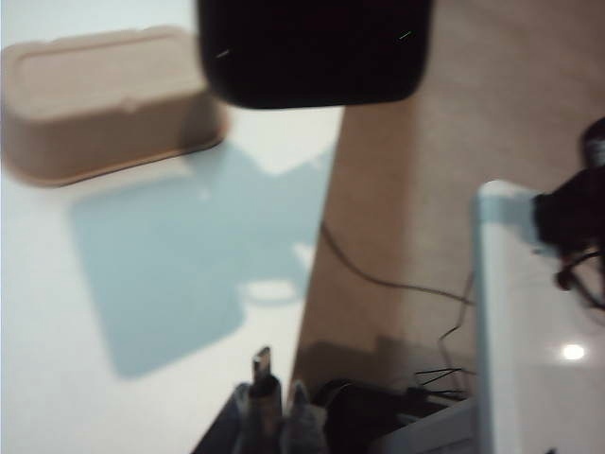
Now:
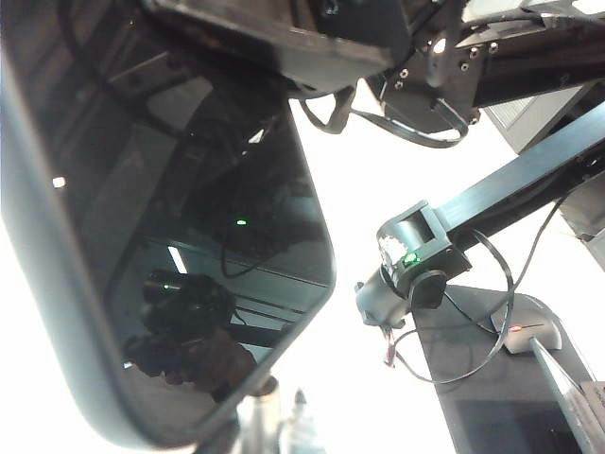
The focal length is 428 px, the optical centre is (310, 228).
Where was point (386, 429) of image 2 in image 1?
[548, 346]
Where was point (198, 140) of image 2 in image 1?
moved
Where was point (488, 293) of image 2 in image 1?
out of view
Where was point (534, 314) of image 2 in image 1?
out of view
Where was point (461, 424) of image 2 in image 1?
out of view
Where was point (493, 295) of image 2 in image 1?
out of view
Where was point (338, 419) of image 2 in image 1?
[497, 324]
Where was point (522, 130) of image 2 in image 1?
out of view
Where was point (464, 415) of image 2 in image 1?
out of view
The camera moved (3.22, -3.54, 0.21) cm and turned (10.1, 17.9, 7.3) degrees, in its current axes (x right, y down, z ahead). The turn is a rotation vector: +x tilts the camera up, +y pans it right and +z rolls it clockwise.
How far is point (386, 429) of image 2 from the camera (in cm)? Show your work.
Same point in image 1: (548, 346)
Lens distortion: small
Corrected for the turn = (548, 346) rotated by (-10.1, -17.9, -7.3) degrees = (419, 391)
Disparity in y = 391 − 429 = -38 px
Pixels from centre = 391 − 228 = 163 px
Depth = (focal length × move down − pixels from centre × move ahead) / disparity = (428 × (-3.54) − 163 × 0.21) / (-38) = (-1515.12 − 34.23) / (-38) = -1549.35 / (-38) = 40.8 cm
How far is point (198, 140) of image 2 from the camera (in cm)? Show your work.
Same point in image 1: it moved, so can't triangulate
Estimated depth ≈ 8.2 cm
